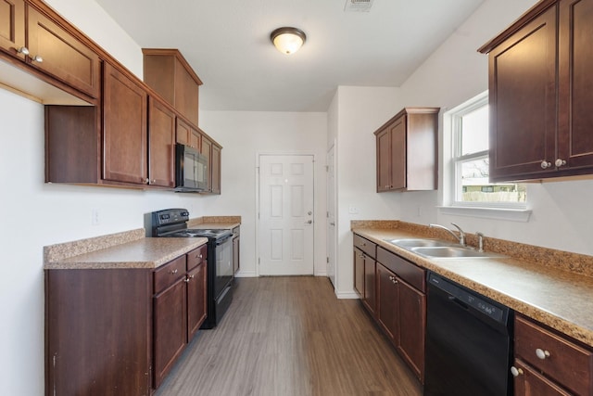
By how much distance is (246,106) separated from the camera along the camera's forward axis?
4.00 m

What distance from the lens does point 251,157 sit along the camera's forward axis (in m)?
4.24

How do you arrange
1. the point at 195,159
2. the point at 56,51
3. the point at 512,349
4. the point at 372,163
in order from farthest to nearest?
the point at 372,163
the point at 195,159
the point at 56,51
the point at 512,349

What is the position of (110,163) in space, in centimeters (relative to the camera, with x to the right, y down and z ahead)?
(-121, -22, 165)

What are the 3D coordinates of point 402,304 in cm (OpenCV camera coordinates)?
(80, 81, 192)

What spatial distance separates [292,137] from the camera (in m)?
4.27

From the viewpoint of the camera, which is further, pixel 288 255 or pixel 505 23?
pixel 288 255

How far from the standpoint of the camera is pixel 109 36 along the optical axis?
2.07m

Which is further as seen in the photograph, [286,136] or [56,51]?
[286,136]

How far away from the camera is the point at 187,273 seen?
209 cm

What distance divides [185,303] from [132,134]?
1372 millimetres

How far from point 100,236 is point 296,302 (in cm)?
220

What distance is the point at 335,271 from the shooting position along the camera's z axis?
3428 millimetres

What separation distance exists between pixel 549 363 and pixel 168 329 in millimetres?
2001

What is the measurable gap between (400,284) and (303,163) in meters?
2.72

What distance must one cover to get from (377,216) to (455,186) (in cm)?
113

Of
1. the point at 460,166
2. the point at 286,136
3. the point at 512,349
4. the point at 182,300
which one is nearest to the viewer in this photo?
the point at 512,349

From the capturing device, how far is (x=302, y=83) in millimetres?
3219

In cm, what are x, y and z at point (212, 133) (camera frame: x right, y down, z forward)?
(-140, -108, 423)

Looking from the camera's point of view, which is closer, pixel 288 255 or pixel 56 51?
pixel 56 51

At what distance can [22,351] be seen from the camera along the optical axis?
55.7 inches

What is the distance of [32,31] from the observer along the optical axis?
1.16 metres

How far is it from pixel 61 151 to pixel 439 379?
8.58ft
